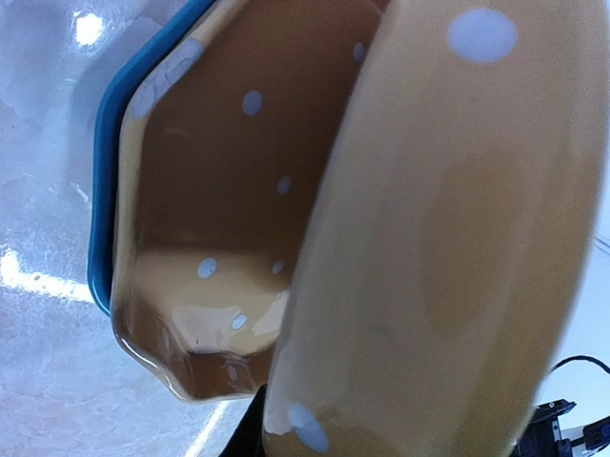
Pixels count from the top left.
The spot at (98, 419) is more remote from the camera than the spot at (81, 271) by 1.7 inches.
Of the spot at (282, 446) and the spot at (104, 344), the one nearer the lens is the spot at (282, 446).
The camera sees the spot at (89, 176) at a depth of 4.5 inches.
The camera is separated from the spot at (69, 133) by 3.9 inches.
The 3D distance between the spot at (89, 176) and the spot at (282, 446) comes to 4.6 inches.
